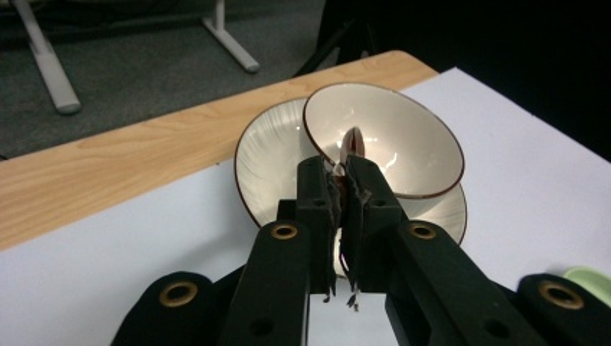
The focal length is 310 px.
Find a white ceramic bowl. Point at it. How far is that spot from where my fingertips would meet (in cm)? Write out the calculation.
Where the fingertips would meet: pixel (332, 194), depth ≈ 11.4 cm
White ceramic bowl: pixel (412, 147), depth ≈ 24.8 cm
Forward = object depth - fingertip depth = 24.8 - 11.4 = 13.4 cm
Right of the fingertips ≈ 7.5 cm
Down from the fingertips ≈ -2.8 cm
Total distance = √(forward² + right² + down²) = √(13.4² + 7.5² + (-2.8)²) = 15.6 cm
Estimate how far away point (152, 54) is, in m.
1.443
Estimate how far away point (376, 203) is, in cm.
8.3
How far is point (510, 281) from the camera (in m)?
0.242
